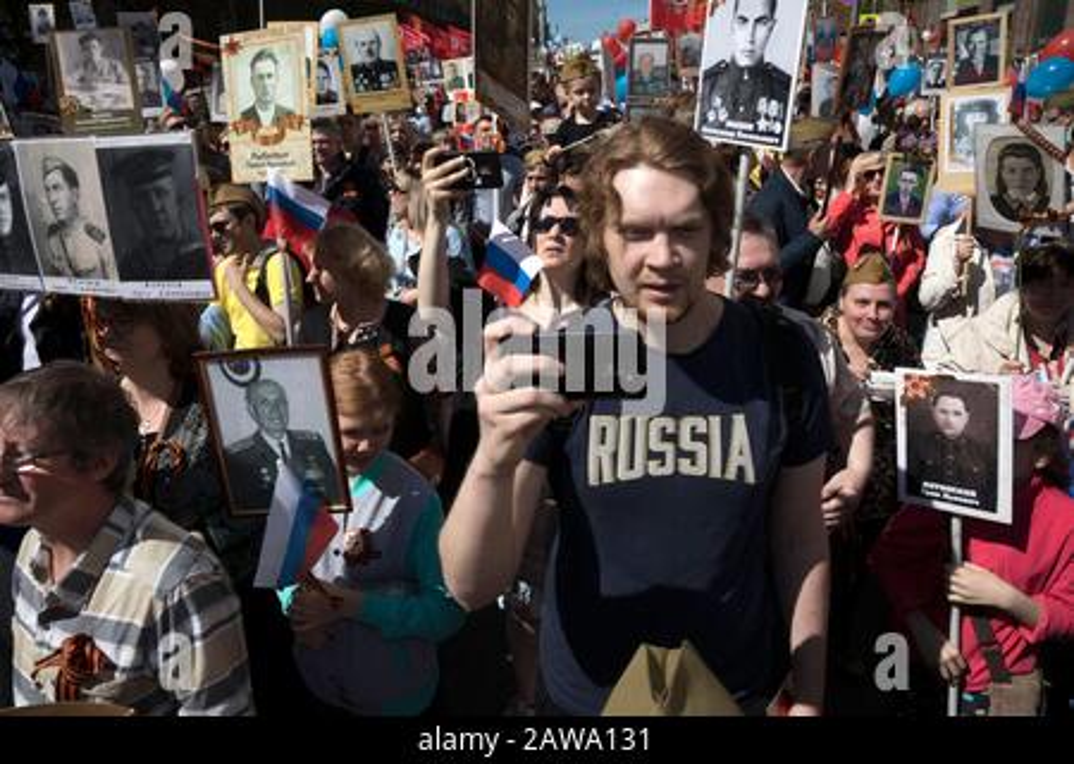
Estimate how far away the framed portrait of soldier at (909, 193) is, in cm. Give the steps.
Edge pixels: (912, 153), (900, 223)
Physical size ≈ 38.4 cm
Apparent size = √((912 - 900)² + (223 - 153)²) = 71 px
Focal length ≈ 1020 px
Depth = focal length · physical size / apparent size = 1020 · 38.4 / 71 = 551.7 cm
